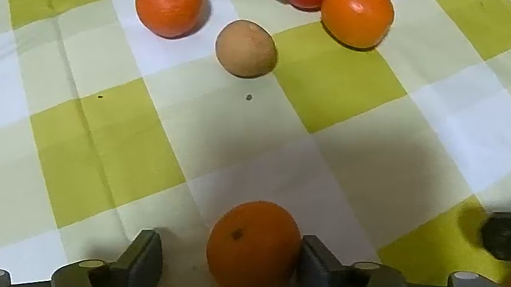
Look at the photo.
x, y, z in mm of the tangerine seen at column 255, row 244 relative to the camera (x right, y down, z forward)?
(7, 31, 139)
